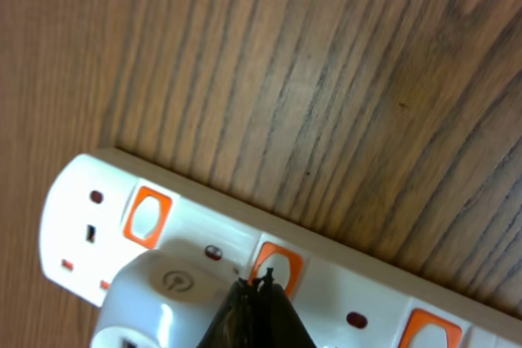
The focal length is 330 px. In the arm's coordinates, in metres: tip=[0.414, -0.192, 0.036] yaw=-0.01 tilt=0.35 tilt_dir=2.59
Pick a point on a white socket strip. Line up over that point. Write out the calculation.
White socket strip: at (429, 325)
Where the gripper would land: (282, 262)
Error right in the picture ≈ 0.049 m
Error up in the picture ≈ -0.015 m
Picture right, in the arm's axes = (cos(yaw), sin(yaw)) = (cos(-0.01), sin(-0.01)) = (1.000, -0.010)
Picture up, in the arm's axes = (-sin(yaw), cos(yaw)) = (0.010, 1.000)
Move = error right · picture right + error up · picture up = 0.049 · (1.000, -0.010) + (-0.015) · (0.010, 1.000) = (0.049, -0.015) m
New position = tip + move = (0.414, -0.192) + (0.049, -0.015) = (0.463, -0.207) m
Distance to move = √(0.049² + (-0.015)²) = 0.051 m
Lined up already (within 0.02 m)? 0.051 ≥ 0.02, so no
